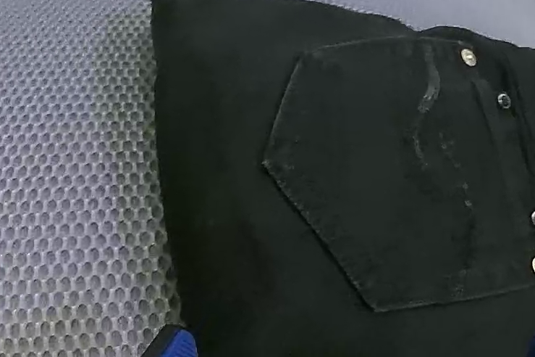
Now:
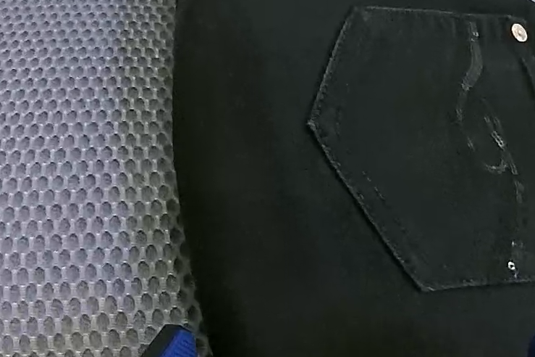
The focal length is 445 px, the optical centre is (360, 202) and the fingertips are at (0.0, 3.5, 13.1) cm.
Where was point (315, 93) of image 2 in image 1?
[268, 134]
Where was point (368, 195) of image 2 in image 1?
[324, 223]
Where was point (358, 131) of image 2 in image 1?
[313, 164]
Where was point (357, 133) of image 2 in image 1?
[312, 165]
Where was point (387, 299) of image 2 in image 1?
[343, 320]
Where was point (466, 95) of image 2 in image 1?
[422, 118]
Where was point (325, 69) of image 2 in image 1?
[277, 112]
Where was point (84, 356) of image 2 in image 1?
out of view
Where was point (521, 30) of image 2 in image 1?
[470, 55]
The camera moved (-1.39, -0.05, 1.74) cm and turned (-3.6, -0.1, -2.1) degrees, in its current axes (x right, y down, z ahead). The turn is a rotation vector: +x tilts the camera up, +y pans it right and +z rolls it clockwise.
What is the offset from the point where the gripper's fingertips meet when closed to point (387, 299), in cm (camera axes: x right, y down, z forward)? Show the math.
In image 1: (343, 320)
Lens distortion: small
With the camera's turn undone = (343, 320) rotated by (3.6, 0.1, 2.1) degrees = (340, 290)
Disparity in x = 340 - 387 = -47 px
Pixels from centre = 340 - 360 = -20 px
Depth = (focal length · move right - pixels from centre · move ahead) / disparity = (445 · (-1.39) - (-20) · 1.74) / (-47) = (-618.55 - (-34.8)) / (-47) = -583.75 / (-47) = 12.4 cm
Right of the camera = (x - centre x) · depth / focal length = (387 - 360) · 12.4 / 445 = 0.8 cm
Down from the camera = (y - centre y) · depth / focal length = (299 - 202) · 12.4 / 445 = 2.7 cm
Offset = (right, down, depth) - fingertips = (0.8, 2.7, 12.4) - (0.0, 3.5, 13.1) = (0.8, -0.8, -0.7) cm
If I closed now, would that point be between the fingertips? yes
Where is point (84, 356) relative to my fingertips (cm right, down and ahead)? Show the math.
In image 1: out of view, so can't triangulate
Depth ≈ 11.1 cm
Right of the camera ≈ -8.4 cm
Down from the camera ≈ 4.7 cm
Offset = (right, down, depth) - fingertips = (-8.4, 4.7, 11.1) - (0.0, 3.5, 13.1) = (-8.4, 1.2, -2.0) cm
If I closed now, would that point be between the fingertips? no
